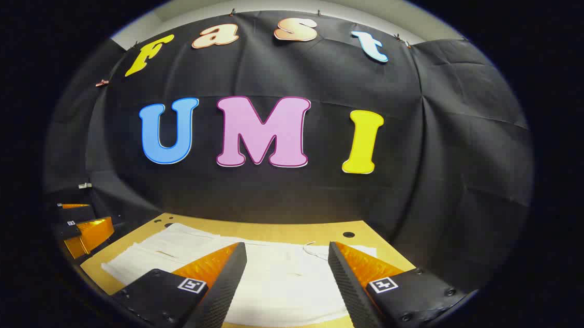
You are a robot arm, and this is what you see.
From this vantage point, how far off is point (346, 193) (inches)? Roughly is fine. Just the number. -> 27
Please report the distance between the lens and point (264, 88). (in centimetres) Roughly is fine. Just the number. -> 54
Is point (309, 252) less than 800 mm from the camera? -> Yes.
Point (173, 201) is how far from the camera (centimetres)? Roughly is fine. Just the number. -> 61
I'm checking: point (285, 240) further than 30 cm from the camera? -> Yes.
